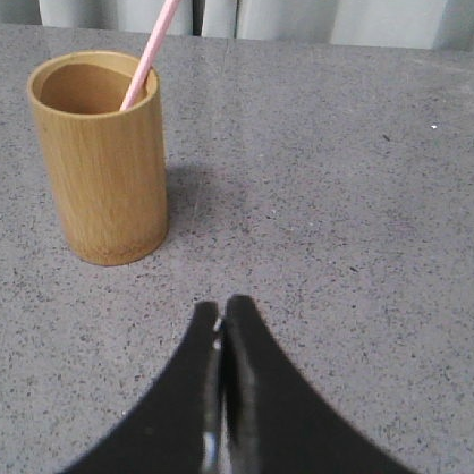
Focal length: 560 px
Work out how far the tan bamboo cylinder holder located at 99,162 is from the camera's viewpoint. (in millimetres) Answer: 335mm.
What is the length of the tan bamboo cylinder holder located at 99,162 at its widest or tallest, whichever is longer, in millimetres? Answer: 148mm.
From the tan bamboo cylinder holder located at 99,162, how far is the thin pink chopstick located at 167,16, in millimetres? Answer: 99mm.
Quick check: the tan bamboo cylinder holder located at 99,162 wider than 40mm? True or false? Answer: True.
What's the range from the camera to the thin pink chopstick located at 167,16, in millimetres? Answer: 342mm.
